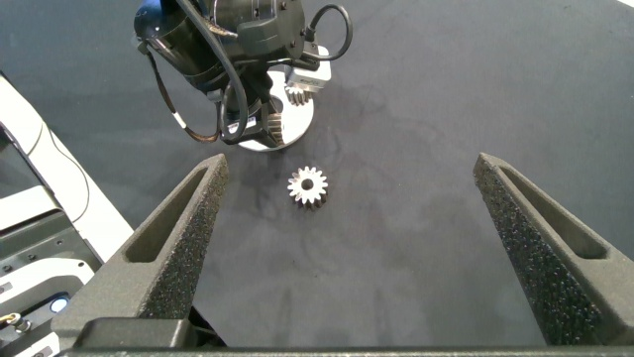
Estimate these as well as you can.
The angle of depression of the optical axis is 67°.
